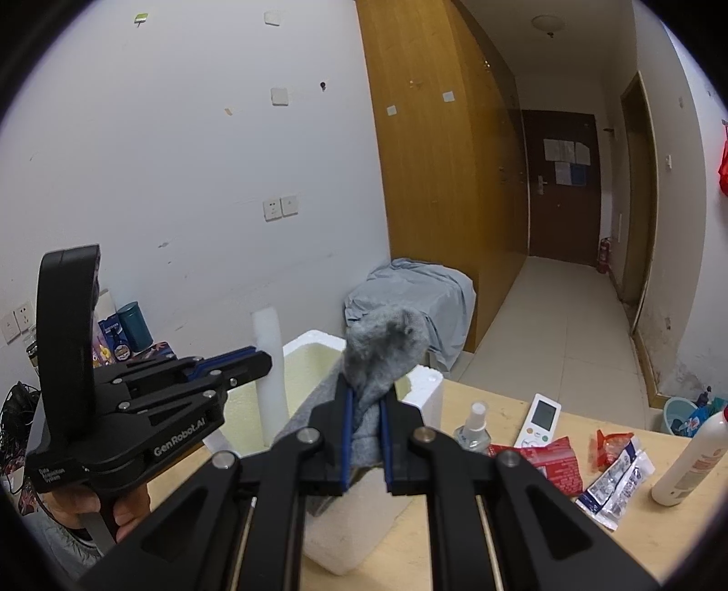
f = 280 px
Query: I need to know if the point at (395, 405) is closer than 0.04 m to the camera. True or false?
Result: false
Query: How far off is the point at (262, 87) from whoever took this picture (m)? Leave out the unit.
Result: 0.9
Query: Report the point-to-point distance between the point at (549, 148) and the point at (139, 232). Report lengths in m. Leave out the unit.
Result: 4.0
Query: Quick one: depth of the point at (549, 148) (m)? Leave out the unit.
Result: 2.5
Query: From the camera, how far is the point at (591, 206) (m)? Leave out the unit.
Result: 2.5
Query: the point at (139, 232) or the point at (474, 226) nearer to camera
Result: point at (139, 232)
